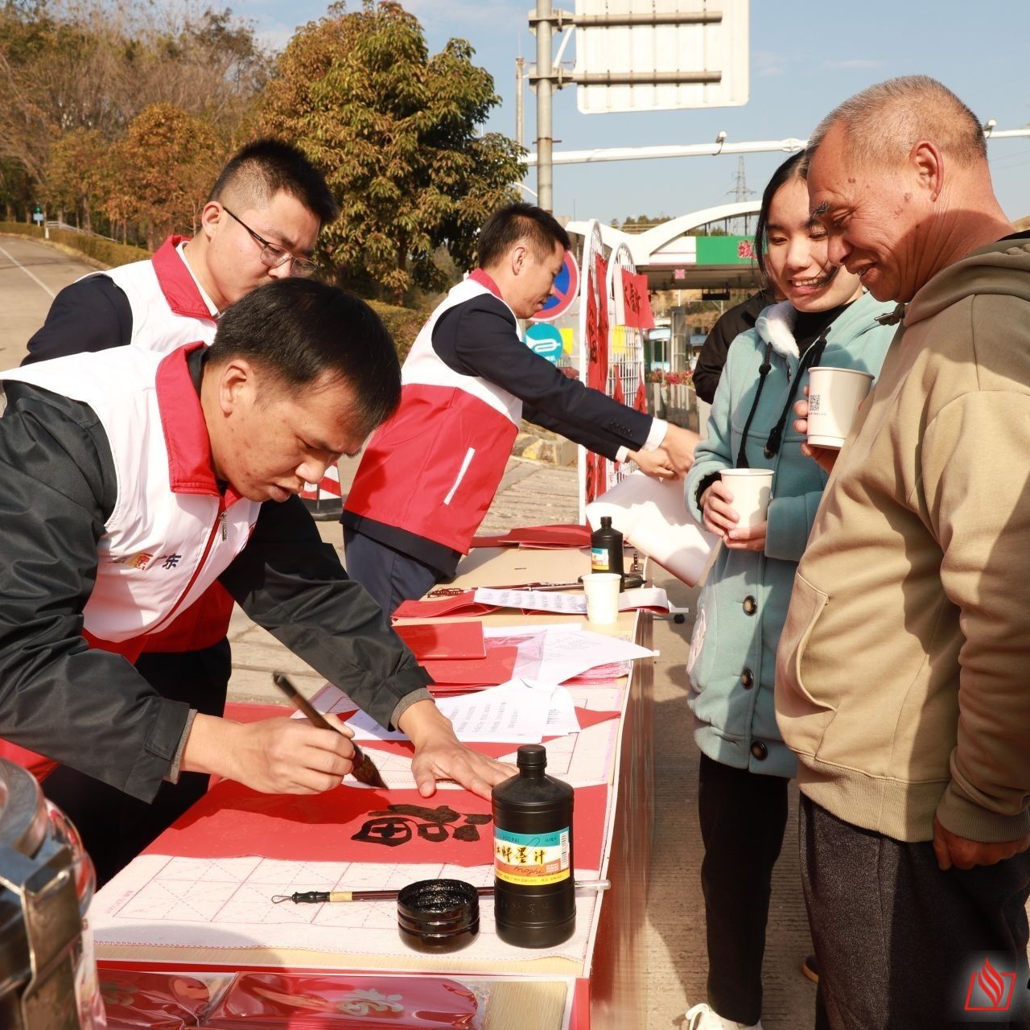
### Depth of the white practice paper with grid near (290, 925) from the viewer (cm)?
146.7

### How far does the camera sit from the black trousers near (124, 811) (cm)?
210.3

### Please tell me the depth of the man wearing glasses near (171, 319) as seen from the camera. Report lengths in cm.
247.3

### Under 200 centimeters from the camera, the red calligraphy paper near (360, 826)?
yep

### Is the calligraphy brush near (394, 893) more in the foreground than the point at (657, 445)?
yep

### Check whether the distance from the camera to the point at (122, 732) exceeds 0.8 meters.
yep

